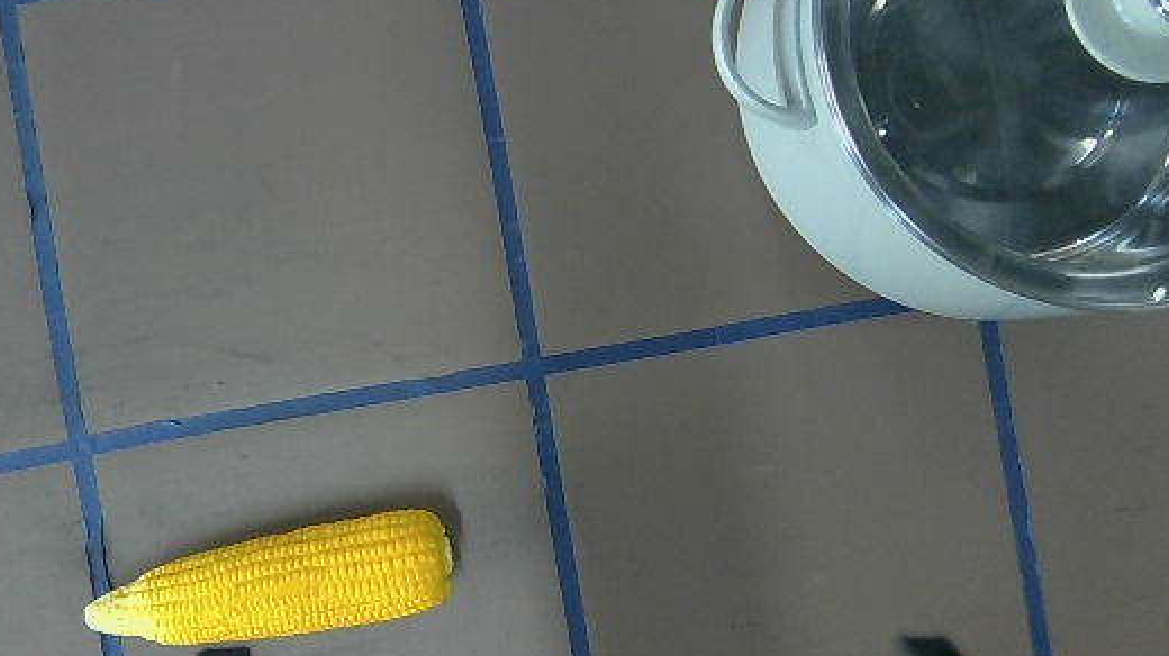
### How long does the corn measure from end to end? (Unit: centimeters) Roughly is fine. Return JSON.
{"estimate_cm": 19}

### How far away from the viewer does the corn sit? (Unit: centimeters) Roughly is fine. Return JSON.
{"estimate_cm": 50}

### What's the camera depth reading for the pot? (Unit: centimeters) Roughly is fine. Return JSON.
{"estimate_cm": 49}

### How wide should I open the fingers to get around the corn? (Unit: centimeters) Roughly is fine. Return JSON.
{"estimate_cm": 5}

### Straight-line distance, the pot near (958, 52) to the corn near (374, 569)? (Unit: centimeters) Roughly is fine. Return JSON.
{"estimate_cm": 37}

